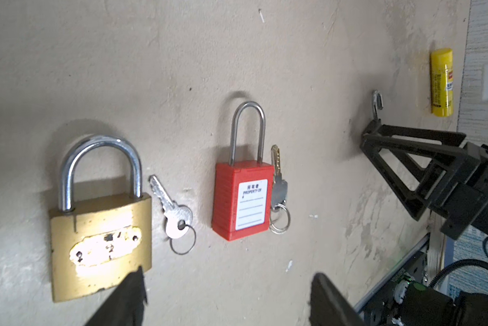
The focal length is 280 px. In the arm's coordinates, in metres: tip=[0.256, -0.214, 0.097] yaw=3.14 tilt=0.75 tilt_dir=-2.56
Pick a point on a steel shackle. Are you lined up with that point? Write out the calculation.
Steel shackle: pixel (93, 142)
Spot straight below the gripper: (145, 224)
Gap right in the image ≈ -0.023 m
Gap up in the image ≈ 0.043 m
Image right, in the arm's axes = (cos(yaw), sin(yaw)) = (cos(3.14), sin(3.14)) = (-1.000, 0.002)
Image up, in the arm's axes = (-sin(yaw), cos(yaw)) = (-0.002, -1.000)
Move = gap right × image right + gap up × image up = -0.023 × (-1.000, 0.002) + 0.043 × (-0.002, -1.000) = (0.023, -0.043) m
Goal = tip + move = (0.256, -0.214) + (0.023, -0.043) = (0.279, -0.257) m
Length of the move = √(0.023² + (-0.043)²) = 0.049 m
Lined up (within 0.02 m)? 0.049 ≥ 0.02, so no
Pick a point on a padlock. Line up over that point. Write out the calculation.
Padlock: pixel (101, 229)
Spot straight below the gripper: (145, 224)
Gap right in the image ≈ -0.022 m
Gap up in the image ≈ 0.003 m
Image right, in the arm's axes = (cos(yaw), sin(yaw)) = (cos(3.14), sin(3.14)) = (-1.000, 0.002)
Image up, in the arm's axes = (-sin(yaw), cos(yaw)) = (-0.002, -1.000)
Move = gap right × image right + gap up × image up = -0.022 × (-1.000, 0.002) + 0.003 × (-0.002, -1.000) = (0.022, -0.003) m
Goal = tip + move = (0.256, -0.214) + (0.022, -0.003) = (0.278, -0.217) m
Length of the move = √(0.022² + (-0.003)²) = 0.022 m
Lined up before the move (within 0.02 m)? 0.022 ≥ 0.02, so no
